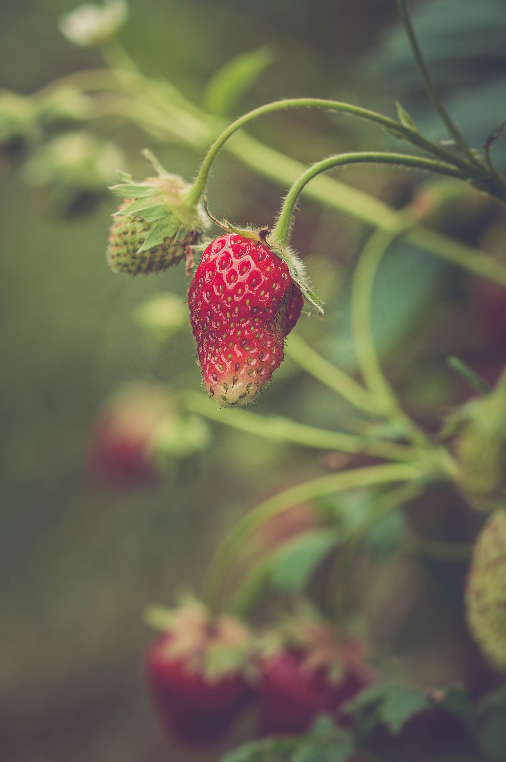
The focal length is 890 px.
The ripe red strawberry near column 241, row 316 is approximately 18mm in width.
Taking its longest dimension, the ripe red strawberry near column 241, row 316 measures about 29mm.
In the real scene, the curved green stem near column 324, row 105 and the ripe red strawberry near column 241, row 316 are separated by 36mm, point to point.
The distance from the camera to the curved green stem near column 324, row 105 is 142mm.
